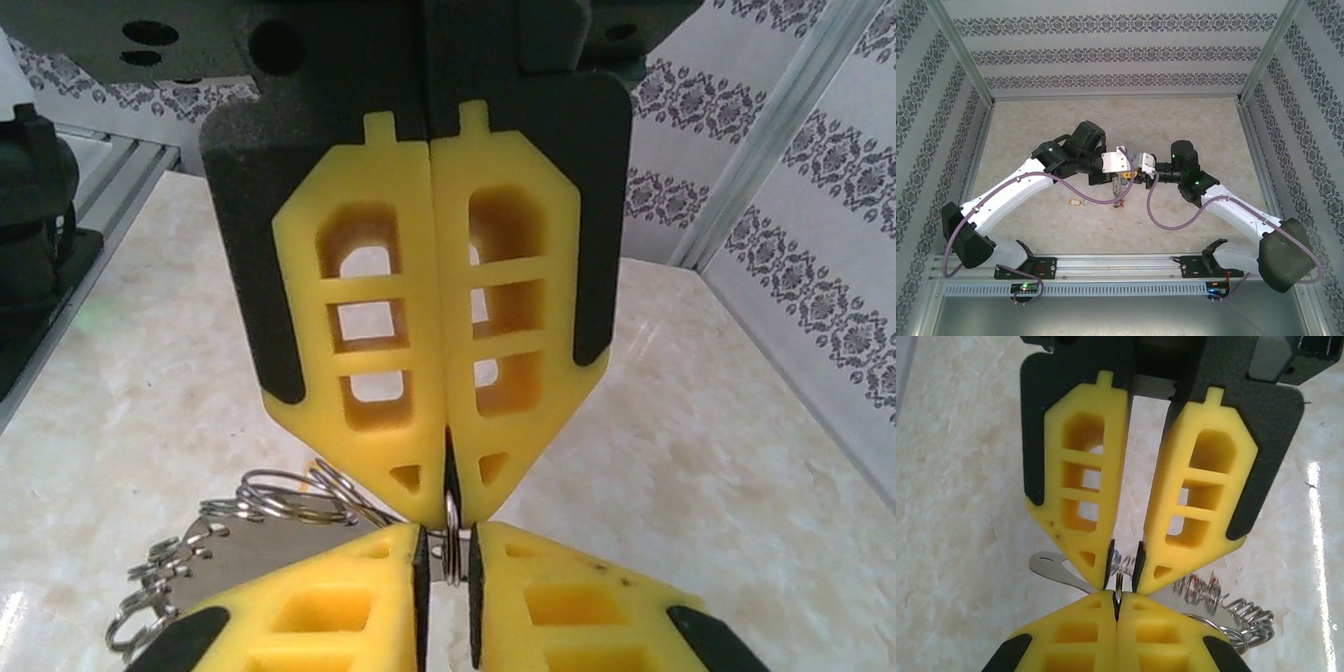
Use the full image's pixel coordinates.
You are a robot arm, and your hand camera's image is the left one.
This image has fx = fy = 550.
In this picture, how far from the camera is the point at <572, 342> in centimetres? Just the number.
Answer:
8
Of the two, the point at <310, 313> and the point at <885, 443>, which one is farther back?
Answer:
point at <885, 443>
Of the point at <222, 412> and the point at <817, 440>, which sits deeper in the scene?
Answer:
point at <817, 440>
Is the gap between the camera and the point at <841, 370> smaller than 33 centimetres?
Answer:
No.
Distance of the point at <330, 198> from the lens in centimetres? Just the number.
Answer:
7
